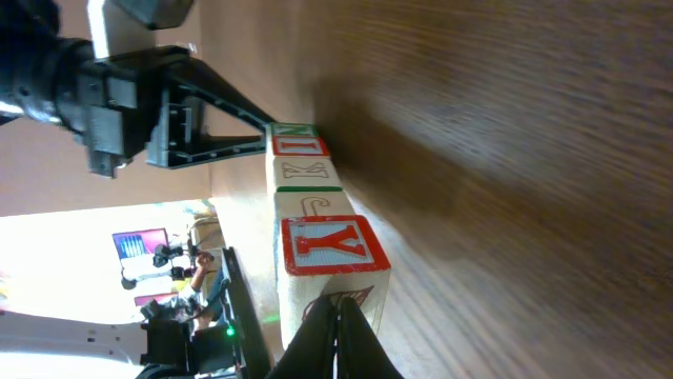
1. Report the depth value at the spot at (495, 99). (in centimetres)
Approx. 9.8 centimetres.
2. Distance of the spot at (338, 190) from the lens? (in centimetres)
Approx. 14.5 centimetres.
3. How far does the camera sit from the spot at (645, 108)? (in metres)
Approx. 0.068 metres.
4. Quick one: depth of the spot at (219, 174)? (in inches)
Approx. 28.7 inches.
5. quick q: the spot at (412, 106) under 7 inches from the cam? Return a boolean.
True
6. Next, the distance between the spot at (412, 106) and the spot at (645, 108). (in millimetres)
Approx. 74 millimetres.
